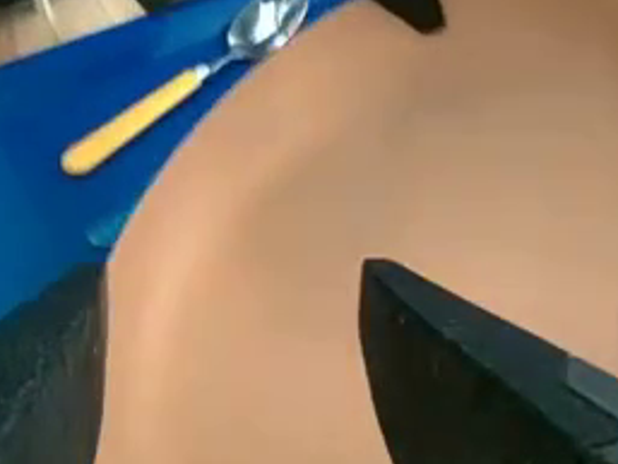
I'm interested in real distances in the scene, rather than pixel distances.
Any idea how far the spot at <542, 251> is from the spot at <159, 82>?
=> 10.7 inches
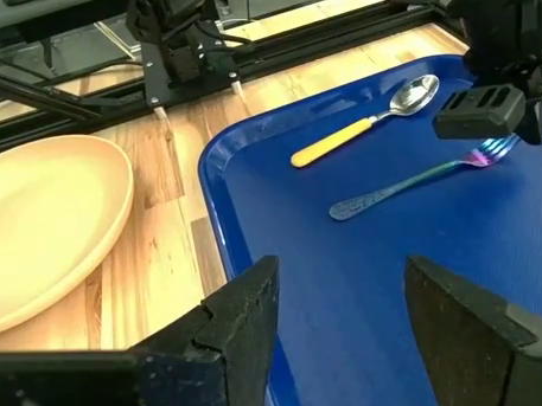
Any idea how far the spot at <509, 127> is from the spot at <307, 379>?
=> 8.6 inches
